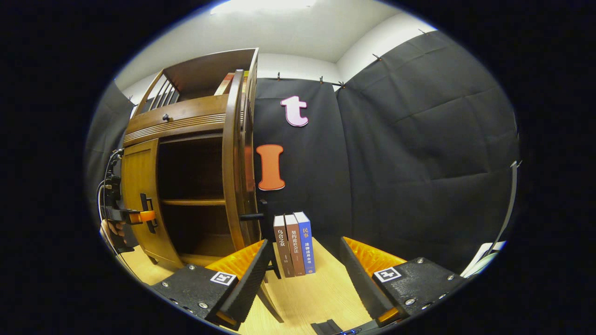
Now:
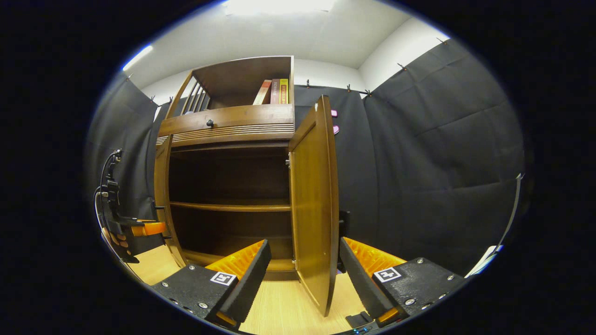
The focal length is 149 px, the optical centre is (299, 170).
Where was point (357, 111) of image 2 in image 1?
[329, 103]
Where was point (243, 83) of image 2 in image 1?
[210, 77]
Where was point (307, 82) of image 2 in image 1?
[278, 74]
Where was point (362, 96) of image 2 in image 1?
[335, 87]
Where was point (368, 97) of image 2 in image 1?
[342, 89]
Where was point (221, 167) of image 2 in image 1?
[186, 163]
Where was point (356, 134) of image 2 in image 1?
[327, 126]
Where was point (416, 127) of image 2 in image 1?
[389, 116]
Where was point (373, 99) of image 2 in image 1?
[346, 91]
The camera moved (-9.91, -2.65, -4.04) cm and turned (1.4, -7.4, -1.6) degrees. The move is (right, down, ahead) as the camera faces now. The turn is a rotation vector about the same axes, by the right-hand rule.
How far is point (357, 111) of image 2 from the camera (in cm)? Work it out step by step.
In image 1: (329, 103)
Lens distortion: too large to triangulate
Depth ≈ 115.2 cm
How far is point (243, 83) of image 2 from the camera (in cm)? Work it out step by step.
In image 1: (210, 77)
Lens distortion: too large to triangulate
Depth ≈ 77.2 cm
